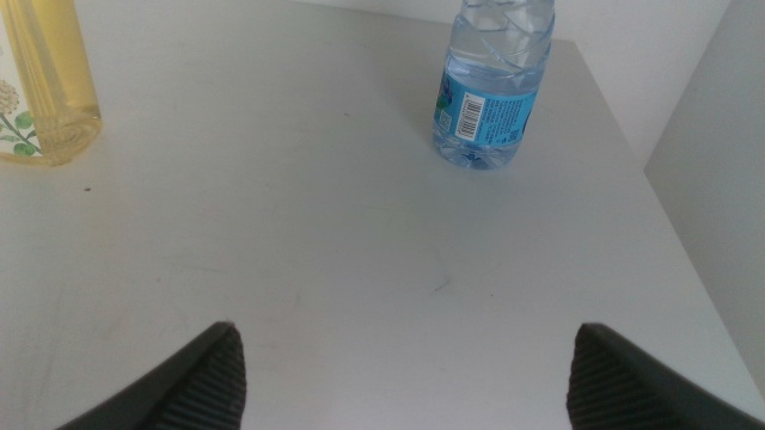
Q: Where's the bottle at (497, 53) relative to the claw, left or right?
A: Right.
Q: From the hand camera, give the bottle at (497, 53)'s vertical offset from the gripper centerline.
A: Up 0.048 m.
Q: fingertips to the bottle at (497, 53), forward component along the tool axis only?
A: 0.250 m.
